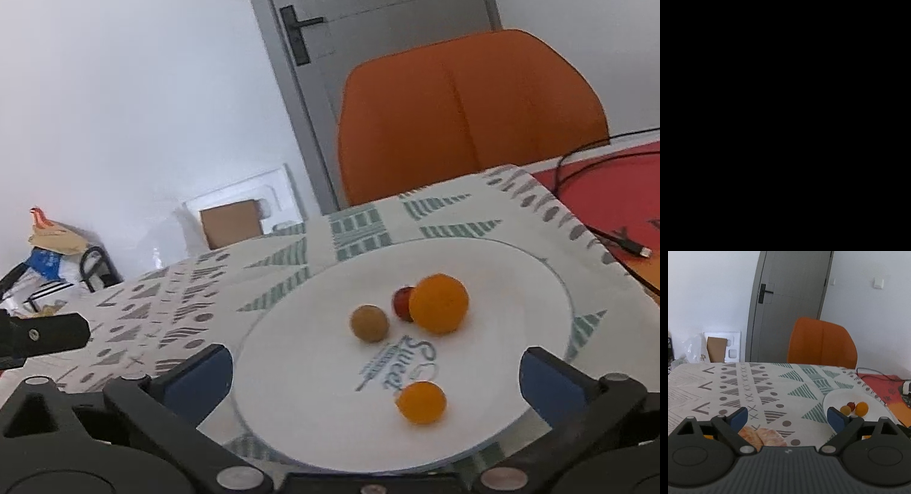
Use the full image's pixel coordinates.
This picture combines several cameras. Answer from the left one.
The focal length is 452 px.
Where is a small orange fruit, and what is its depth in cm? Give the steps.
Pixel: (420, 404)
Edges: (401, 414), (444, 393)
Apparent span = sqrt((444 - 401)^2 + (414 - 393)^2) = 48 px
Physical span ≈ 2.5 cm
Depth = focal length * physical span / apparent span = 452 * 2.5 / 48 = 23.5 cm
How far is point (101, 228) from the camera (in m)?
1.750
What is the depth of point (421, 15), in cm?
153.6
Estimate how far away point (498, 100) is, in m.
0.758
